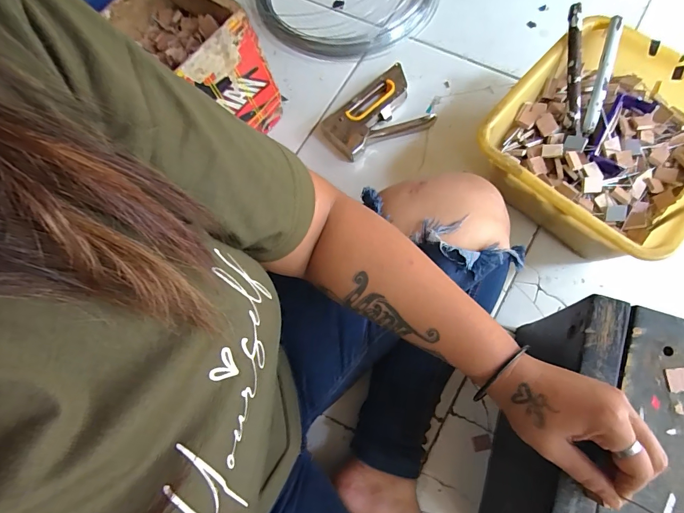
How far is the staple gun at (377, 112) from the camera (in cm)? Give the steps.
Opposite edges: (323, 137), (404, 74)
Actual size ~ 16.7 cm
Apparent size = sqrt((404 - 323)**2 + (137 - 74)**2) = 103 px
Focal length ~ 370 px
Depth = focal length * actual size / apparent size = 370 * 16.7 / 103 = 60.0 cm
